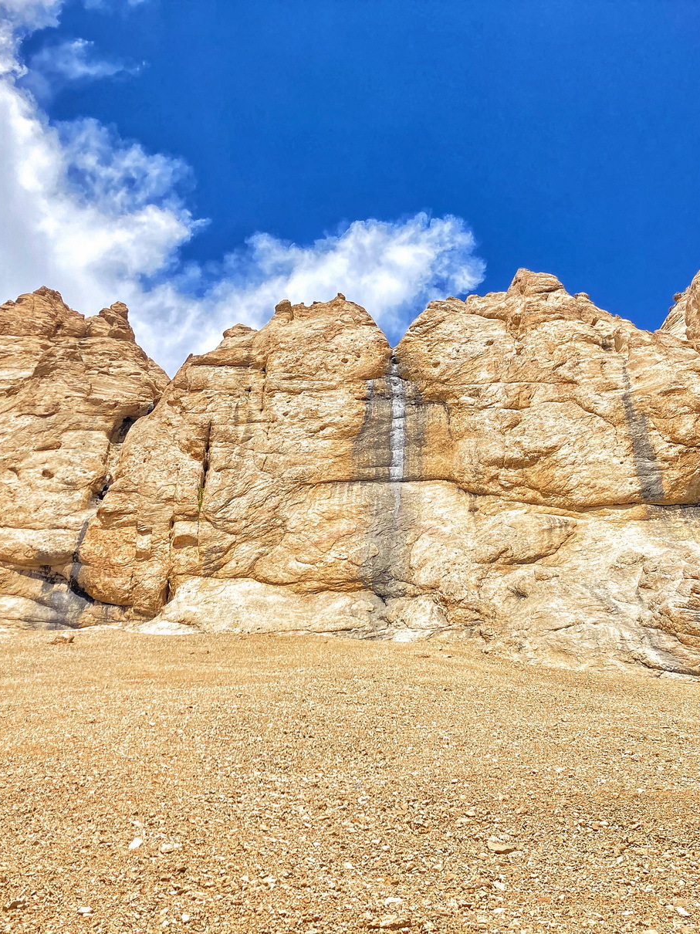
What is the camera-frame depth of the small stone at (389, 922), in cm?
409.8
